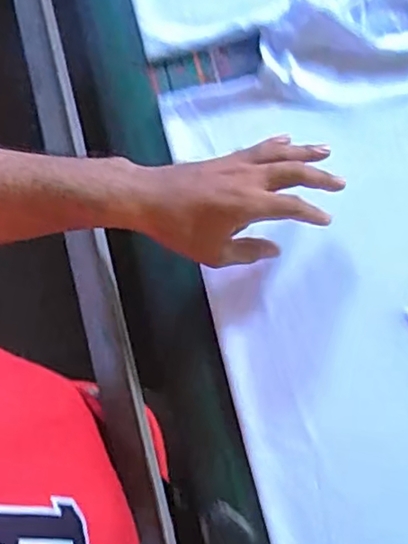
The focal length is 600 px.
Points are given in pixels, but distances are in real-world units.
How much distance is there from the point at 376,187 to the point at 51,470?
39.2 centimetres

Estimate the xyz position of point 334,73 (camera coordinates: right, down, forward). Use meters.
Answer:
(0.135, -0.198, 0.629)

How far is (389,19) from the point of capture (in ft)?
2.075

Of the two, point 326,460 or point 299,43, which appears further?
point 299,43

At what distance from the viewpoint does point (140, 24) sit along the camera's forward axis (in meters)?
0.658

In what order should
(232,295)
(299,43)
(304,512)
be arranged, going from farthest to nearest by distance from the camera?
(299,43) → (232,295) → (304,512)

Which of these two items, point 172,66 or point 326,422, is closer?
point 326,422

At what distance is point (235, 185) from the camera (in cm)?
50.4

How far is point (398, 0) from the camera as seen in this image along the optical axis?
0.634m

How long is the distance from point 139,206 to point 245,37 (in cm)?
26.0

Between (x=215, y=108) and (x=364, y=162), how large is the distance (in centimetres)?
15.9

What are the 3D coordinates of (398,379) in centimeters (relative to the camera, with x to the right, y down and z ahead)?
(18.0, 10.0, 53.4)

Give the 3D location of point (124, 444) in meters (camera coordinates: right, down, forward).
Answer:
(-0.074, 0.164, 0.567)

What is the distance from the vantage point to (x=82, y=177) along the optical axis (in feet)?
1.620

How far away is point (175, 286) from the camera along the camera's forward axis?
0.586m

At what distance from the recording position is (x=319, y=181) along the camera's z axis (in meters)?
0.541

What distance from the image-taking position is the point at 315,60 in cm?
63.1

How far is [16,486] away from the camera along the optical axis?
1.127 feet

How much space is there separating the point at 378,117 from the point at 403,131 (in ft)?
0.096

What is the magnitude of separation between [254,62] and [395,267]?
0.262m

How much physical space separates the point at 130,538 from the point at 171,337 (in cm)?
19.7

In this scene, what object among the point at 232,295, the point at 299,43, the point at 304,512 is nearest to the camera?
the point at 304,512
